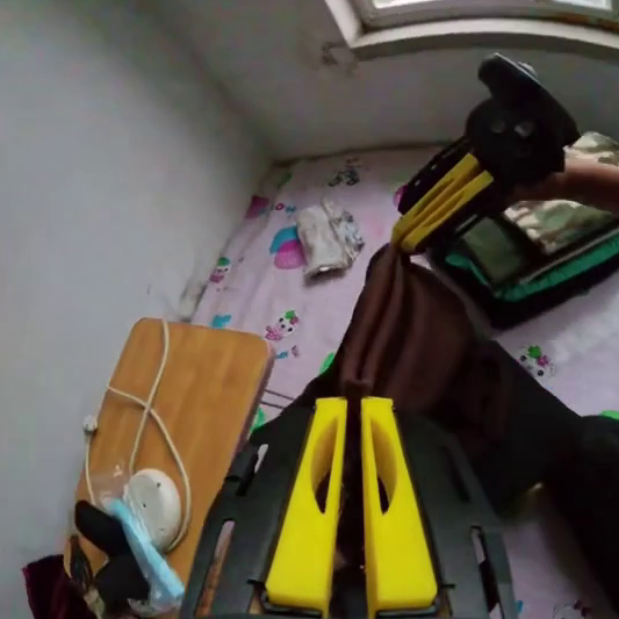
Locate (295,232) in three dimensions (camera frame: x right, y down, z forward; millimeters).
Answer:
(-69, -371, 1589)

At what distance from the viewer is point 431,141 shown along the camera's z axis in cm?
148.1

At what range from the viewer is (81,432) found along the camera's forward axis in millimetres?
1085

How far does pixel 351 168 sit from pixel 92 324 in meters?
1.393

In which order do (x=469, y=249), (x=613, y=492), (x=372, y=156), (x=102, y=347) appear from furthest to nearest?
(x=372, y=156) → (x=102, y=347) → (x=469, y=249) → (x=613, y=492)

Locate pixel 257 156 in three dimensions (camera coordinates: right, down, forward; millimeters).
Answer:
(-308, -910, 1869)

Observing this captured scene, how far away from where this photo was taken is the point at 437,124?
54.38 inches

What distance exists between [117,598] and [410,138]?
2032 mm

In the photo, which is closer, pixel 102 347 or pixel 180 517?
pixel 180 517

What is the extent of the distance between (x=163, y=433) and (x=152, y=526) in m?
0.219

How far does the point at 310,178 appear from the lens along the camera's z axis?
1772 millimetres

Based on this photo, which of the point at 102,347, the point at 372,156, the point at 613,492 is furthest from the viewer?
the point at 372,156

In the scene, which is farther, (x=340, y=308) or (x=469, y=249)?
(x=340, y=308)

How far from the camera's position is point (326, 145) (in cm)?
176.6

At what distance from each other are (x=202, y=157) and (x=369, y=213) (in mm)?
864

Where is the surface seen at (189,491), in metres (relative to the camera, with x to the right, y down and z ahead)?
(-0.257, 0.357, 0.576)

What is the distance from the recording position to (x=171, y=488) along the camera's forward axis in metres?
0.575

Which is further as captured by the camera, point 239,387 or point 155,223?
point 155,223

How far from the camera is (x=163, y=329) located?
87.5 cm

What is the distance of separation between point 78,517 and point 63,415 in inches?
24.78

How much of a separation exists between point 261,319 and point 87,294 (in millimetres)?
724

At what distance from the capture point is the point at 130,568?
0.470 m

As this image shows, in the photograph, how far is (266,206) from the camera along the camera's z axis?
5.966ft
